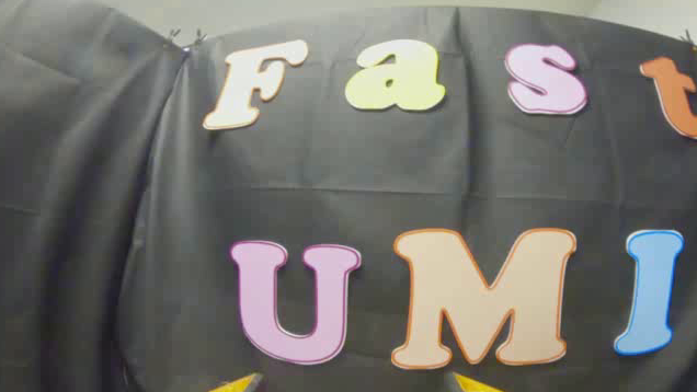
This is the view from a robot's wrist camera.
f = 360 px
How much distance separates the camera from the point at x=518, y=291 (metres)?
0.582 metres
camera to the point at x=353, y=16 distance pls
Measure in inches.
38.1 inches
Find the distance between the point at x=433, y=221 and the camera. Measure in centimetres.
66.8 centimetres
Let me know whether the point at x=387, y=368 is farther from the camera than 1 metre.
no
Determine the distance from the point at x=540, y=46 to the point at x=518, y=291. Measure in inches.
27.9 inches
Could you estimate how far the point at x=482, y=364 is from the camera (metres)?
0.564 metres
